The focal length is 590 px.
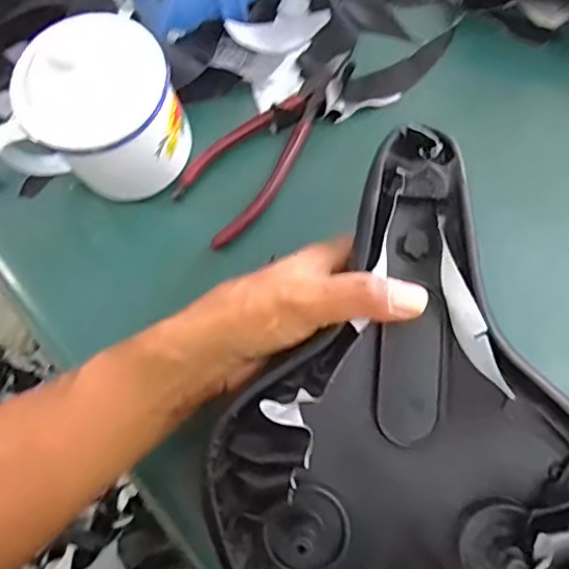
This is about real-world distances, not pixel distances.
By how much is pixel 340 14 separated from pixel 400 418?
0.953 ft

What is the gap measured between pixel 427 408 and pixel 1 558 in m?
0.210

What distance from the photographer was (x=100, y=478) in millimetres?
300

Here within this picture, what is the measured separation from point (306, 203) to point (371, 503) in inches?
7.77

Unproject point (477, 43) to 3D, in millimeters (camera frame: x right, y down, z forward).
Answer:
(140, -175, 410)

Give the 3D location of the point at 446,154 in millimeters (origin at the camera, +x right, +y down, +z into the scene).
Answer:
(85, -68, 300)

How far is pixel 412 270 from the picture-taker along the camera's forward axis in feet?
0.971

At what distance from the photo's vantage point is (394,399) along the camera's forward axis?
28.8 centimetres

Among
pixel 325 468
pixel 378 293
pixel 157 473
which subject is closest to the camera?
pixel 378 293

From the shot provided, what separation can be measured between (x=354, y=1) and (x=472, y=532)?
351mm

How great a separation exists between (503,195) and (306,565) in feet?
0.835

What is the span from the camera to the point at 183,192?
1.289 feet

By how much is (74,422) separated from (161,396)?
1.57 inches

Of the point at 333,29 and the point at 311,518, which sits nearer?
the point at 311,518

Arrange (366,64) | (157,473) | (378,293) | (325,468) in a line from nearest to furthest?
(378,293) → (325,468) → (157,473) → (366,64)

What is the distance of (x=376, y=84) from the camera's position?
402 mm

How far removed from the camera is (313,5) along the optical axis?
16.34 inches

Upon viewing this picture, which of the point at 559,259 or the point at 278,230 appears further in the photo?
the point at 278,230

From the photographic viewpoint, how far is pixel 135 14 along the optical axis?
40.8cm

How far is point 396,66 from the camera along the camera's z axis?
16.01 inches

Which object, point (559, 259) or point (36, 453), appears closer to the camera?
point (36, 453)

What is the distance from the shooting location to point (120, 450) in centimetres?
29.8

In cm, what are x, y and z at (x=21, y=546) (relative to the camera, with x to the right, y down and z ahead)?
(-12.2, 12.1, 29.6)
